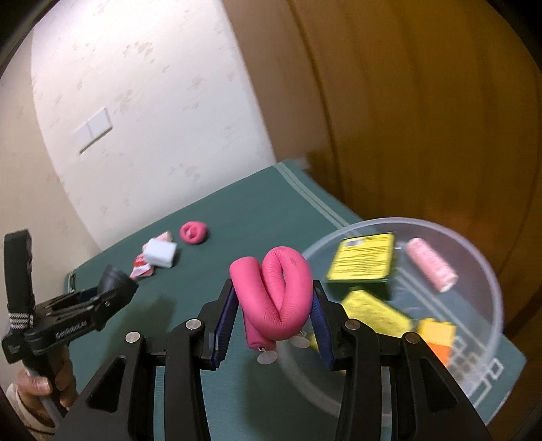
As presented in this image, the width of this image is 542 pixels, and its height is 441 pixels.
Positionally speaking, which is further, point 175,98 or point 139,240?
point 175,98

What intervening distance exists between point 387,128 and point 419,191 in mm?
89

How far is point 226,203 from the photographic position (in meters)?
0.46

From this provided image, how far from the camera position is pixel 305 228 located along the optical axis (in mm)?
331

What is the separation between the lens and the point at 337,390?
0.14 meters

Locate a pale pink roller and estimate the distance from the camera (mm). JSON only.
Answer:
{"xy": [431, 265], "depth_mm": 171}

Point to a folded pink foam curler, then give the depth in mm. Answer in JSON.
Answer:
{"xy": [274, 299], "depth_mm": 100}

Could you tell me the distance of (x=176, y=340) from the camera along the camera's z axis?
0.06 m

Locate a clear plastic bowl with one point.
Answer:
(487, 271)

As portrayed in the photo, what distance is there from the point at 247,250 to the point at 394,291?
223 millimetres

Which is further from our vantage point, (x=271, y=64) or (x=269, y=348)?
(x=271, y=64)

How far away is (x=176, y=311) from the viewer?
267 mm

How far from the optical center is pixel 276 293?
0.10 meters

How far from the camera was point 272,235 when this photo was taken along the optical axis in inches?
13.51

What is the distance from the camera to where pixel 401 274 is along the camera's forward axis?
0.666 feet

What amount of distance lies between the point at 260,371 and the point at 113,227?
0.80m

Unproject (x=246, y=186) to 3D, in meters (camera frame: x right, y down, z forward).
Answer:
(-0.057, -0.101, 0.479)

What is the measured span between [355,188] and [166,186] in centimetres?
61.8

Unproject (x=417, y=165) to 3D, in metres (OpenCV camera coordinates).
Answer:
(0.175, -0.078, 0.199)
